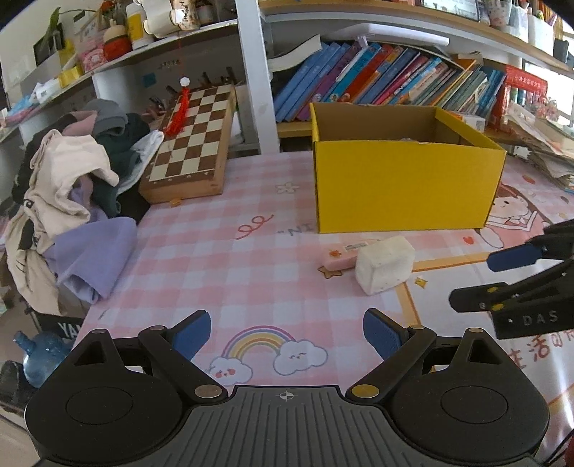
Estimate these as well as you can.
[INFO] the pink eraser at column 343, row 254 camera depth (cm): 26.8
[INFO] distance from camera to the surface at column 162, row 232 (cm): 36.9
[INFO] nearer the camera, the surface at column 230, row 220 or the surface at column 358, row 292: surface at column 358, row 292
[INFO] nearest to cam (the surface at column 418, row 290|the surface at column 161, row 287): surface at column 418, row 290
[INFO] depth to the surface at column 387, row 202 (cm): 28.8
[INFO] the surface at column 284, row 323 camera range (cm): 23.7
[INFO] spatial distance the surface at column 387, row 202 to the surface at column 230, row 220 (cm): 21.1
